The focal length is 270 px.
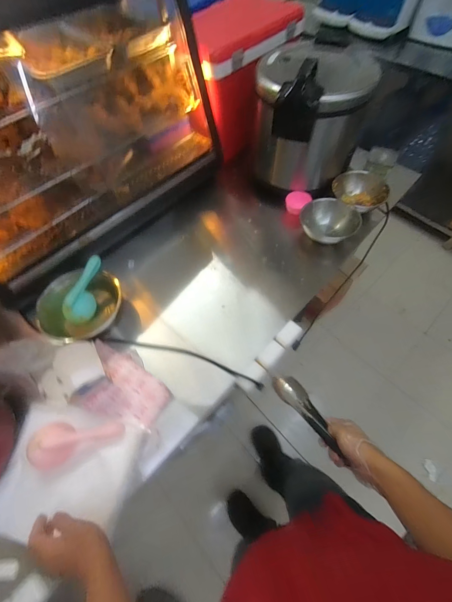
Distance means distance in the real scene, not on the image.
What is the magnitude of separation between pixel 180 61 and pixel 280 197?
0.533 m

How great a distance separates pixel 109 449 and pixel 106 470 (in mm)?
40

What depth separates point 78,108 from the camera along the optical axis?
0.696 metres

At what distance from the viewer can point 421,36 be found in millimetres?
1396

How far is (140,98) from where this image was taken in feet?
2.726

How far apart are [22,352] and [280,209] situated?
95.7 cm

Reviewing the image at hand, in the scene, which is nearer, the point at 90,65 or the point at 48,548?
the point at 48,548

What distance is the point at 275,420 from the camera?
1349 mm

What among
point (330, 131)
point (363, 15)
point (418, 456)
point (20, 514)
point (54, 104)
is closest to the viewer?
point (20, 514)

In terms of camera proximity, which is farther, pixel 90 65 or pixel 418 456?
pixel 418 456

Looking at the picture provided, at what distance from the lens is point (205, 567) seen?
1.115 m

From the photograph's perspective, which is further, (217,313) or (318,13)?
(318,13)

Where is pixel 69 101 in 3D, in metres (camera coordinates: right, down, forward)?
(-0.396, -0.507, 0.675)

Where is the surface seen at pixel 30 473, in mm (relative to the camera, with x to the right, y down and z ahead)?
(-425, 376, 578)

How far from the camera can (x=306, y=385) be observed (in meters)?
1.573

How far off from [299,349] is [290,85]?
4.158 feet

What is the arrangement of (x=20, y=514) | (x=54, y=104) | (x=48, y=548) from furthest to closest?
(x=54, y=104), (x=20, y=514), (x=48, y=548)

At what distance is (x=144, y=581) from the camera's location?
3.582 feet

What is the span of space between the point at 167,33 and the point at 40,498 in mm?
1228

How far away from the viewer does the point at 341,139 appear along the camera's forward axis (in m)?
0.856

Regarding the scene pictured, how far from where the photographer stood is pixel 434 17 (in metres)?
1.321

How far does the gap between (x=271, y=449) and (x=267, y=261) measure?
36.83 inches

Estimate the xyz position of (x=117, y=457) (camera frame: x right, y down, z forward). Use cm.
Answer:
(-24.7, 35.7, 60.4)
